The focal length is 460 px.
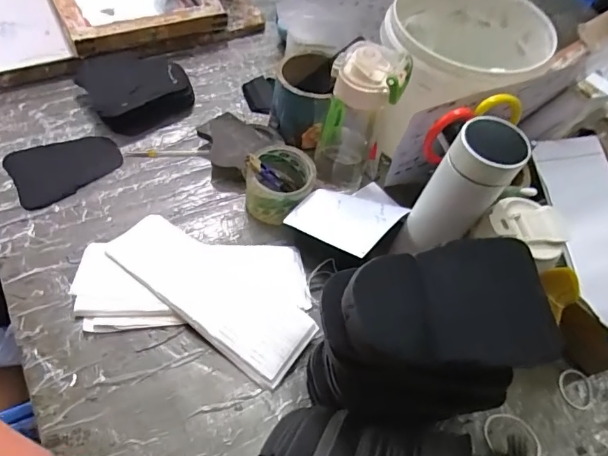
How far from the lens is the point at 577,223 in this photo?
1.906ft

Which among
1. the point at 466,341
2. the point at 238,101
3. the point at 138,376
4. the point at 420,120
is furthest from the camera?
the point at 238,101

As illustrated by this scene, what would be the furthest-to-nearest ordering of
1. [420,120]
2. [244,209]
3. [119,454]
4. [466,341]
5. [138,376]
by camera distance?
[244,209] > [420,120] > [138,376] > [119,454] > [466,341]

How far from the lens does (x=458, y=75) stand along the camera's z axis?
55.3cm

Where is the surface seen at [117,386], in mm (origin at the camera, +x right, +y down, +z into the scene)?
(-200, 170, 475)

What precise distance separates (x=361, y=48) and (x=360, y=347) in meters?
0.326

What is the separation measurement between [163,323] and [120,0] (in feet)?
2.055

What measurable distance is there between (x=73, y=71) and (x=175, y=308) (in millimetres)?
455

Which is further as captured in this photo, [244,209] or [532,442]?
[244,209]

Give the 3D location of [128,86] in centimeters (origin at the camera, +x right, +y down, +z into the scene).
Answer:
(-28.0, -22.5, 70.7)

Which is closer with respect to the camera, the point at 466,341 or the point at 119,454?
the point at 466,341

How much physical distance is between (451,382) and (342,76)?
33.9 cm

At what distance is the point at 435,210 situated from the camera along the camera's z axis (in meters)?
0.516

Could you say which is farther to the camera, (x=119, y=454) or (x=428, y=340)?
(x=119, y=454)

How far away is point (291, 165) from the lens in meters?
0.648

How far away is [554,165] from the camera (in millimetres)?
601

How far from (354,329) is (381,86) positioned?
279mm

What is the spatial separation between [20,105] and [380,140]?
1.796ft

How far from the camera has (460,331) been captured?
1.179ft

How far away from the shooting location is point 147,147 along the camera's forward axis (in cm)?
66.5

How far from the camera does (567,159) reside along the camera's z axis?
1.983 ft

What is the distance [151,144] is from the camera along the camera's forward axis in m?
0.670

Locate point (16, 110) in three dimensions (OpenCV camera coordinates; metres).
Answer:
(-0.439, -0.180, 0.664)
